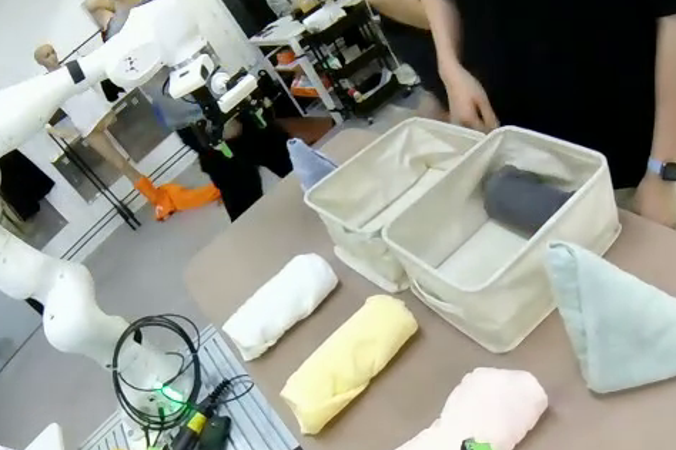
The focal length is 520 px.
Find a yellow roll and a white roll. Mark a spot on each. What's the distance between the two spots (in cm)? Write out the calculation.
Yellow roll: at (361, 348), depth ≈ 71.2 cm
White roll: at (291, 295), depth ≈ 87.2 cm
Difference in the image plane ≈ 13.0 cm
Depth difference = 87.2 − 71.2 = 16.0 cm
Straight-line distance = √(difference in the image plane² + depth difference²) = √(13.0² + 16.0²) = 20.6 cm
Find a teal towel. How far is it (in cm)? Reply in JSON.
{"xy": [638, 335], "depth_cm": 48.0}
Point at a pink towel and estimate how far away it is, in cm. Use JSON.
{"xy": [495, 406], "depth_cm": 54.5}
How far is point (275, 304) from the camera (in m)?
0.87
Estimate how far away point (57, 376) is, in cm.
323.4
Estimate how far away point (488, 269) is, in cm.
75.9
